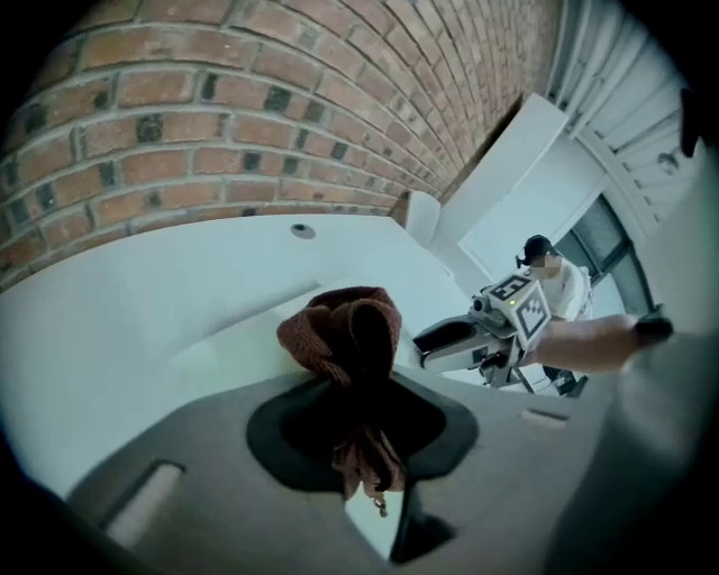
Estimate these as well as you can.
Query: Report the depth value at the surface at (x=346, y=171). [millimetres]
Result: The depth of the surface at (x=346, y=171) is 410 millimetres.
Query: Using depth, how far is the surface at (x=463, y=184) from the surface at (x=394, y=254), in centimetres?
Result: The straight-line distance between the surface at (x=463, y=184) and the surface at (x=394, y=254) is 88.0 centimetres.
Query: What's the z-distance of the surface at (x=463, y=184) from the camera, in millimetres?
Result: The camera is separated from the surface at (x=463, y=184) by 902 millimetres.
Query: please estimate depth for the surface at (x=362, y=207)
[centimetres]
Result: In this image, the depth of the surface at (x=362, y=207) is roughly 59.5 centimetres.
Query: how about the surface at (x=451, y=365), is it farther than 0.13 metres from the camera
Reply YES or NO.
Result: YES
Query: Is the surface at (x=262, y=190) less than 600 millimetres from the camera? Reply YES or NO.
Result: YES
